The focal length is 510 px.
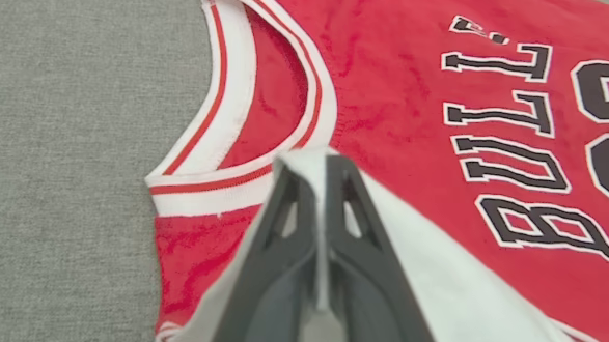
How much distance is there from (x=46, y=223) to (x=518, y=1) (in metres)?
0.301

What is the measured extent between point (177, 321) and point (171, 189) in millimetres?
54

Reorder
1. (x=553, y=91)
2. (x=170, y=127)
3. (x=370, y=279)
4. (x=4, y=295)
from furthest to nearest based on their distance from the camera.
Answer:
(x=553, y=91), (x=170, y=127), (x=4, y=295), (x=370, y=279)

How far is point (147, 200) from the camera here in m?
0.219

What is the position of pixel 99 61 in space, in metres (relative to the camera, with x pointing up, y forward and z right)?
(0.056, 0.263, -0.104)

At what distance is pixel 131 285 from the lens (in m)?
0.199

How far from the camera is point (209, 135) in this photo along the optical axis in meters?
0.239

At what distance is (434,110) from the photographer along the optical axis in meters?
0.261

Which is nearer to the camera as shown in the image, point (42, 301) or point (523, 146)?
point (42, 301)

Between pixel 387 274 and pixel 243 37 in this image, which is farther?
pixel 243 37

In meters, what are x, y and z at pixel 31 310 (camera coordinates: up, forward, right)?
(-0.050, 0.190, -0.097)

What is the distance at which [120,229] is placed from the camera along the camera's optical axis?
0.211m

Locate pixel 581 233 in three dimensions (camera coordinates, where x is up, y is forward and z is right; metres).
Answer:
(-0.030, 0.235, 0.133)

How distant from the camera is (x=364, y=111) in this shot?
257 mm

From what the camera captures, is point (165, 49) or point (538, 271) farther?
point (165, 49)

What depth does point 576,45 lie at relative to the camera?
315 millimetres

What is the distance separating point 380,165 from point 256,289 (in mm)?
170

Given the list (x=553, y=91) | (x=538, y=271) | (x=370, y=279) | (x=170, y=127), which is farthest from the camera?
(x=553, y=91)

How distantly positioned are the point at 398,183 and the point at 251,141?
71mm

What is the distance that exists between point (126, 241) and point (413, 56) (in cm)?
17.5

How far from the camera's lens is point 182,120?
246 millimetres

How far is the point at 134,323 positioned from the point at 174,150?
76 millimetres

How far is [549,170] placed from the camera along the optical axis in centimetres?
25.3
